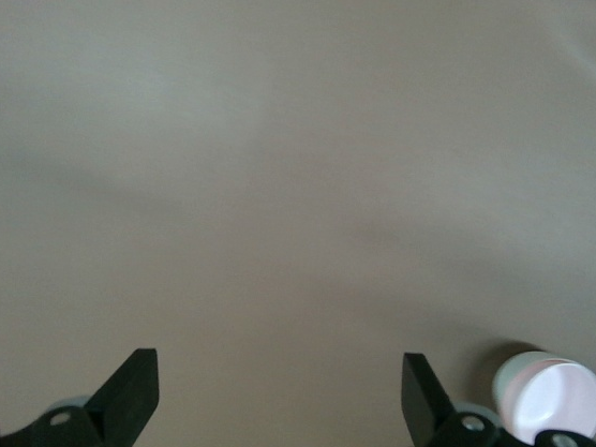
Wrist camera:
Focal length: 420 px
- Please verify whether the lens is less than 20cm from the spot at (72, 12). Reply YES or NO.
- NO
- What's the range from the camera to the spot at (264, 244), in cm?
- around 52.1cm
- What distance is the spot at (364, 357) from the camera at, in cm?
- around 53.8cm
